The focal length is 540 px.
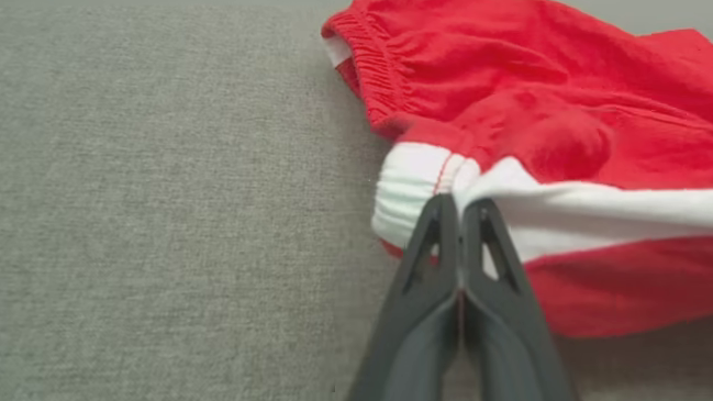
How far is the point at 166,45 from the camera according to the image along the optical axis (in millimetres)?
300

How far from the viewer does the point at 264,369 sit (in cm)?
16.6

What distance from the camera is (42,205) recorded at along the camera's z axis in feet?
0.683

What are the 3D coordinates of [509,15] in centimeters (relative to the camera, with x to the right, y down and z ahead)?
(8.7, -10.7, 29.4)

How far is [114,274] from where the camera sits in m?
0.188

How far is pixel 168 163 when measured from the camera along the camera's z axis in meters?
0.228

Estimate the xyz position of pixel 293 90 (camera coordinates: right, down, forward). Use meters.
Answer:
(-0.030, -0.054, 0.272)

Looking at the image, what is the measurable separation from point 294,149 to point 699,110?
22.1 cm

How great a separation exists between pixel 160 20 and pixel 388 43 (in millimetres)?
144

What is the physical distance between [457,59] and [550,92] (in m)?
0.052

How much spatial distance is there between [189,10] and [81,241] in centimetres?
19.0

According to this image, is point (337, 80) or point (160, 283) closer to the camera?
point (160, 283)

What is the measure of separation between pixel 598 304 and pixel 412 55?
159mm

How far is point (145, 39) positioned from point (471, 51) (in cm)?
17.2

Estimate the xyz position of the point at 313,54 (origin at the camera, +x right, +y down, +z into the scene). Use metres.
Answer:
(-0.023, -0.081, 0.304)

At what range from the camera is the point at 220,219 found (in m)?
0.207

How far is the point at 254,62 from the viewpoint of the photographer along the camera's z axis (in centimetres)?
29.3

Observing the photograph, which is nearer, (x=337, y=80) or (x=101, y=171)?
(x=101, y=171)

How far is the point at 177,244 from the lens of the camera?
0.650 ft

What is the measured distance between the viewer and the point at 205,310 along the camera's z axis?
17.9cm

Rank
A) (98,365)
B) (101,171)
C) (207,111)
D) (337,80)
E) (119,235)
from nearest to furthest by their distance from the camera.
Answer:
(98,365)
(119,235)
(101,171)
(207,111)
(337,80)

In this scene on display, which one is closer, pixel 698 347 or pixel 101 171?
pixel 698 347

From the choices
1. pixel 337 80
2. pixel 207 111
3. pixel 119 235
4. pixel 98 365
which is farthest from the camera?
pixel 337 80
